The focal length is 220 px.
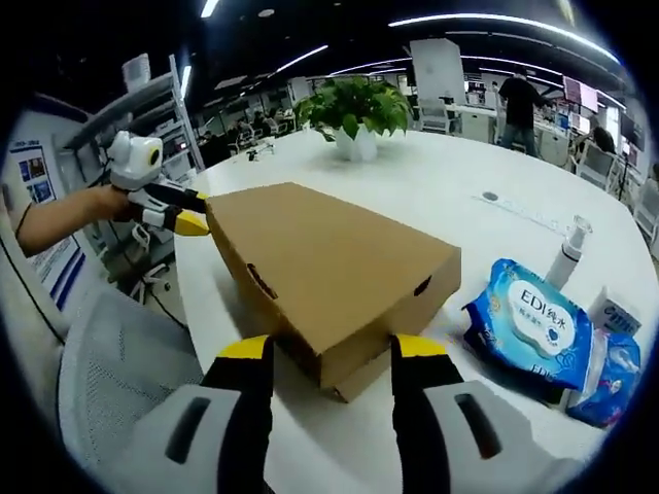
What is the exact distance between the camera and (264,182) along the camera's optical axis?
2.309ft

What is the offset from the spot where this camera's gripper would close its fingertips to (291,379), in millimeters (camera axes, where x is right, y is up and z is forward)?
(-51, -86, 62)

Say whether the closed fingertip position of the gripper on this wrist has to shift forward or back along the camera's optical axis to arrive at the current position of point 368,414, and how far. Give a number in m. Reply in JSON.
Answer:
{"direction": "forward", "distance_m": 0.021}

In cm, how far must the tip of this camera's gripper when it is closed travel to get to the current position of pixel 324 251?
5.3

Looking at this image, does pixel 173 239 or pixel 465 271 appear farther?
pixel 173 239

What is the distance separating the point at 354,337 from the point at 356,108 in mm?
638

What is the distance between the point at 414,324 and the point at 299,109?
705mm

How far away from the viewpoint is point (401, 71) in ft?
14.124

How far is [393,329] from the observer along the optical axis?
10.8cm

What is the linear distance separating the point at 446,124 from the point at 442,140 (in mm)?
2417

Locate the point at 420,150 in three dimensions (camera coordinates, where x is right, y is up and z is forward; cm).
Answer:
(33.0, 33.7, 69.3)

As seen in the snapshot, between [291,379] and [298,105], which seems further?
[298,105]

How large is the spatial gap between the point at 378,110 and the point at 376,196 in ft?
0.999

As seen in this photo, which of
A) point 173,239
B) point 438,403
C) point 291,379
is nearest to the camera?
point 438,403

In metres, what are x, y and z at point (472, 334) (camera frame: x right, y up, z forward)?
(0.148, -0.096, 0.176)

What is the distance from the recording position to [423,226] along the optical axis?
1.135ft

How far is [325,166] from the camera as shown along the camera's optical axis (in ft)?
2.312

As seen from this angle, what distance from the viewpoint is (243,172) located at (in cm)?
91.7

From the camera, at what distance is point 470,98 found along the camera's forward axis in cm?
354.5

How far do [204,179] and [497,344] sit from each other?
4.543 ft

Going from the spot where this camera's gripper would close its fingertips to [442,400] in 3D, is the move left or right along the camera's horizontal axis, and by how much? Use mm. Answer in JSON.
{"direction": "right", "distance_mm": 24}

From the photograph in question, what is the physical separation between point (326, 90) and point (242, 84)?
6.822m

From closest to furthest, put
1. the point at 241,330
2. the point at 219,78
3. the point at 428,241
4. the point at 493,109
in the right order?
the point at 428,241, the point at 241,330, the point at 493,109, the point at 219,78

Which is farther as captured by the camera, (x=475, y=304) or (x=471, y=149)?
(x=471, y=149)

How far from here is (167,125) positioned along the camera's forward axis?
2.258m

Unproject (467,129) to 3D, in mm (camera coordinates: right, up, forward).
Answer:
(1873, 1552, 2213)

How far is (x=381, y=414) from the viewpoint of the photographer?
146 millimetres
